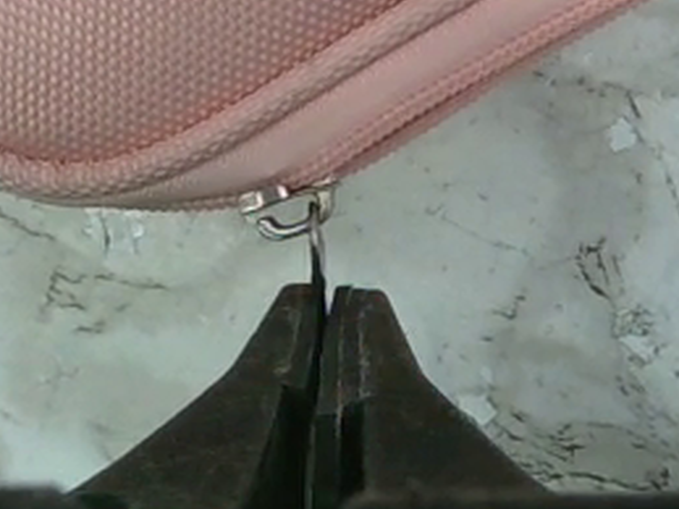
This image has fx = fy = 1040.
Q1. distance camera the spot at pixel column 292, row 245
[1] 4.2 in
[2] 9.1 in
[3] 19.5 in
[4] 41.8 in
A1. 2

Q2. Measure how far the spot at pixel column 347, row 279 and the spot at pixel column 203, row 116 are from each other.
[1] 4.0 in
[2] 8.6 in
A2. 1

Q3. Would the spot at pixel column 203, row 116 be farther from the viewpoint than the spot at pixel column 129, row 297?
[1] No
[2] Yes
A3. 1

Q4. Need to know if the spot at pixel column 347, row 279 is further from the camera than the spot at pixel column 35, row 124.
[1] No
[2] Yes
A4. 2

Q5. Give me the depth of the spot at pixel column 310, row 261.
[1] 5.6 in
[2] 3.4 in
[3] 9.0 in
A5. 3

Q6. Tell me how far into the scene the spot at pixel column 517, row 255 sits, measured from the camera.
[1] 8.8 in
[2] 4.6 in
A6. 1

